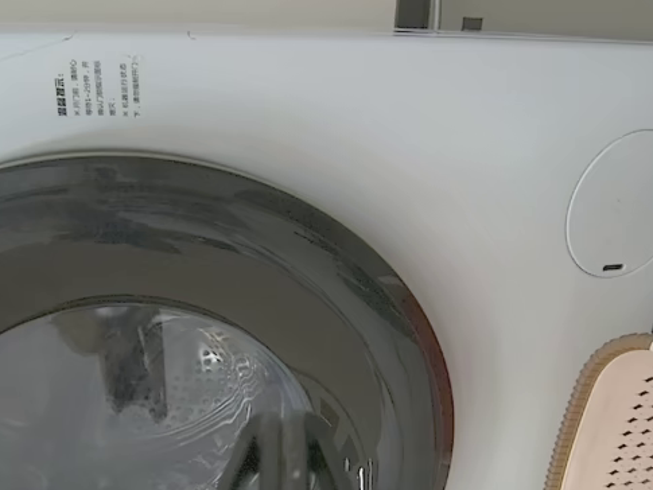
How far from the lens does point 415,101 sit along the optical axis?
452 mm

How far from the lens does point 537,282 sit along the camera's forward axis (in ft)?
1.683

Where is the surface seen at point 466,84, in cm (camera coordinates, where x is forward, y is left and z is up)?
(46.0, -8.8, 9.8)

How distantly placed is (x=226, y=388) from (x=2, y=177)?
0.733 ft

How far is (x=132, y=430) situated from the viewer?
0.481 meters

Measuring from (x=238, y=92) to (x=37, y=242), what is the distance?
143mm

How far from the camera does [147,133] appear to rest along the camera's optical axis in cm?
39.2

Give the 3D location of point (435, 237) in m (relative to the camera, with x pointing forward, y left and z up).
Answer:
(0.480, -0.075, 0.003)

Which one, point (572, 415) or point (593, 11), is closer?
point (572, 415)

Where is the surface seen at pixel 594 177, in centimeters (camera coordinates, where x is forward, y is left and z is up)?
(50.2, -18.7, 4.4)

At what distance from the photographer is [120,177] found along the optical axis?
36.9 centimetres

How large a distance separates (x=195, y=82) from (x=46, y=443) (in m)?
0.268

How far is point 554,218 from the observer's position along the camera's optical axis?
503mm

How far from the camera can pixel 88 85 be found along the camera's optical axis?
1.217 ft

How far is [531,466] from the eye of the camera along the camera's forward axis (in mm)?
565

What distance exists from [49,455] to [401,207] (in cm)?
30.5

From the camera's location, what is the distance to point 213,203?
392mm

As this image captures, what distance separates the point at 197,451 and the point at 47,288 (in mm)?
200

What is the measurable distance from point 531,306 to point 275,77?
10.01 inches
